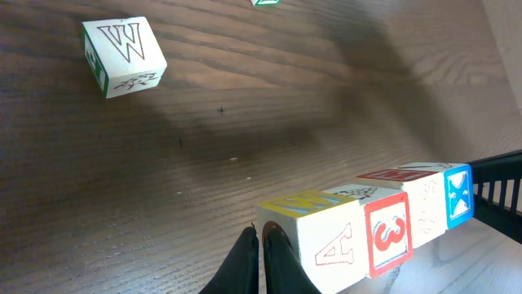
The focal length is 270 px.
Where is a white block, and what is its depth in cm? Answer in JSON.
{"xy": [124, 55], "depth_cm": 13.0}
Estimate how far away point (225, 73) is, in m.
0.20
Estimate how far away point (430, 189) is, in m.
0.13
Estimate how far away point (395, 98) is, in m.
0.33
